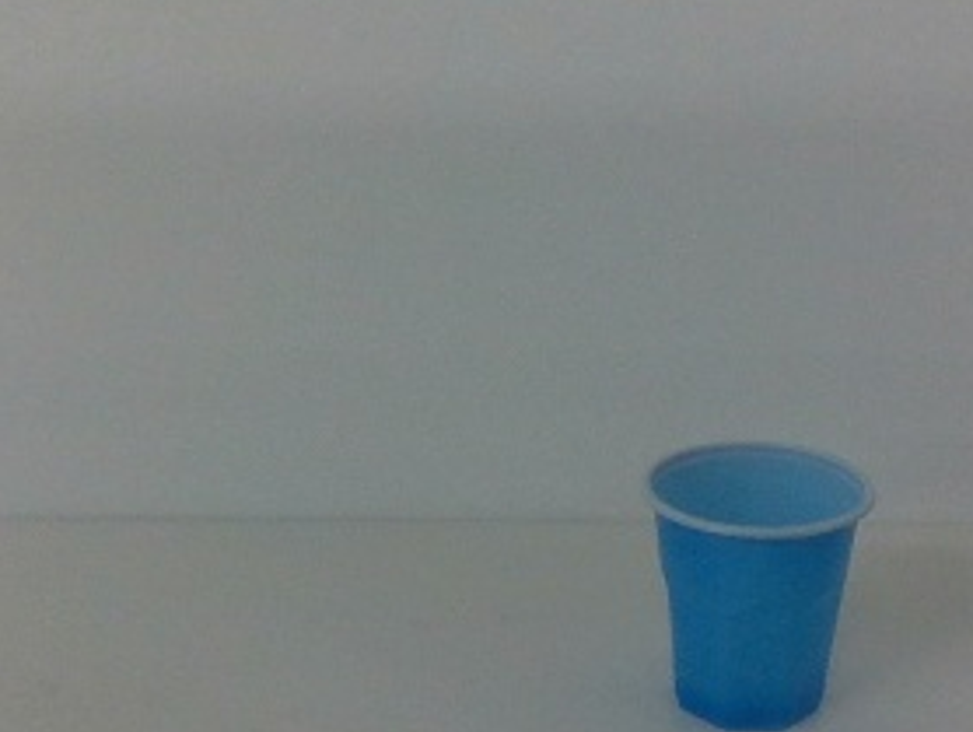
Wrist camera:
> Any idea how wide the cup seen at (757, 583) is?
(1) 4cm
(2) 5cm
2
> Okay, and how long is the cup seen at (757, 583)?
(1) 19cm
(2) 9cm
2
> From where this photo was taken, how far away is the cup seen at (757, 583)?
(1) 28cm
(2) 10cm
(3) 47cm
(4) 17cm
3
